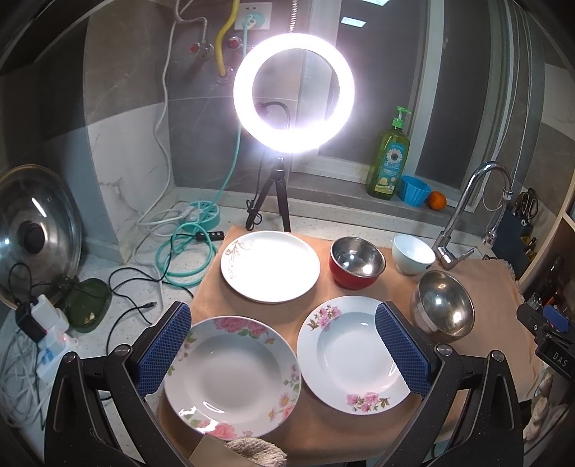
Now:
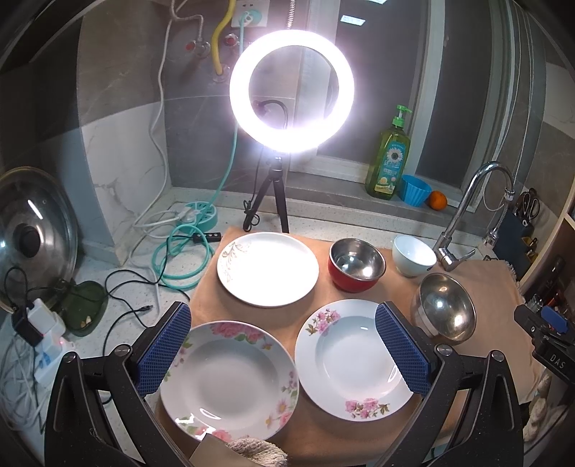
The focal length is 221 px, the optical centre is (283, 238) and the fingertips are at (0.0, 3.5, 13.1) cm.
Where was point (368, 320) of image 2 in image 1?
[369, 317]
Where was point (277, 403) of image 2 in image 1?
[280, 397]
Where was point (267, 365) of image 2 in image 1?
[270, 359]
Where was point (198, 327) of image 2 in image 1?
[201, 322]
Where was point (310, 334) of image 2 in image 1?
[312, 329]
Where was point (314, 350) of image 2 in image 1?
[315, 345]
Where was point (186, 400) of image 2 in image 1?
[189, 393]
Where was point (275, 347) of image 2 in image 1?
[278, 341]
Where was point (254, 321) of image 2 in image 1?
[257, 316]
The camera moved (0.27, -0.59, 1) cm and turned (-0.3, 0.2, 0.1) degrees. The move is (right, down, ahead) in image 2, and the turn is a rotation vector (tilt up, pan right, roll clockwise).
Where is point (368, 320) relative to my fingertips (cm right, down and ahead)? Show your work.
Same point in image 1: (369, 317)
Lens distortion: too large to triangulate
Depth by eye ≈ 32.9 cm
Right of the camera ≈ 14.1 cm
Down from the camera ≈ 13.6 cm
From the fingertips = (right, down, depth) − fingertips = (14.1, 13.6, 32.9) − (0.0, 3.5, 13.1) = (14.1, 10.1, 19.8) cm
Between the fingers? no
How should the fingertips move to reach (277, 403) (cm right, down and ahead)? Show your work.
Same point in image 1: (280, 397)
Lens distortion: too large to triangulate
Depth by eye ≈ 21.8 cm
Right of the camera ≈ -0.8 cm
Down from the camera ≈ 20.4 cm
From the fingertips = (right, down, depth) − fingertips = (-0.8, 20.4, 21.8) − (0.0, 3.5, 13.1) = (-0.8, 16.9, 8.7) cm
Between the fingers? no
